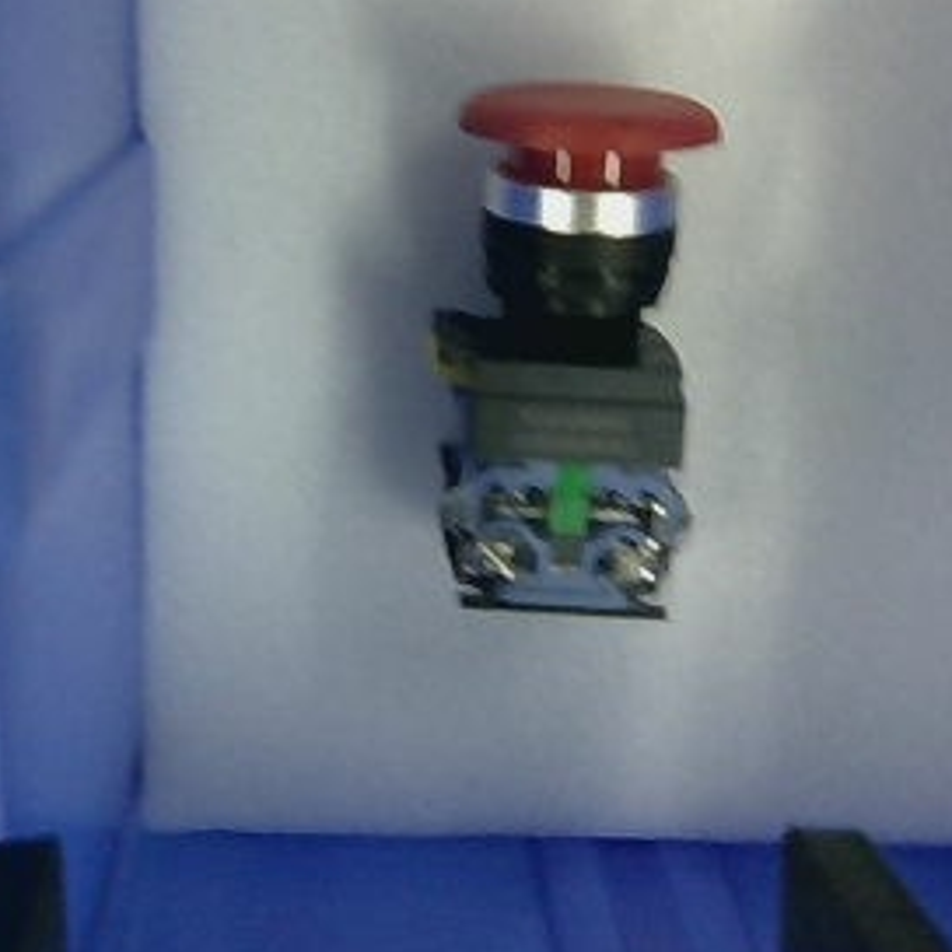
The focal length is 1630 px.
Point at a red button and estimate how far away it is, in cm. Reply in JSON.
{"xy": [575, 134], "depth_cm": 23.1}
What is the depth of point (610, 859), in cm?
28.9
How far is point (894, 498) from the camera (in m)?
0.28
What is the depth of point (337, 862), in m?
0.29
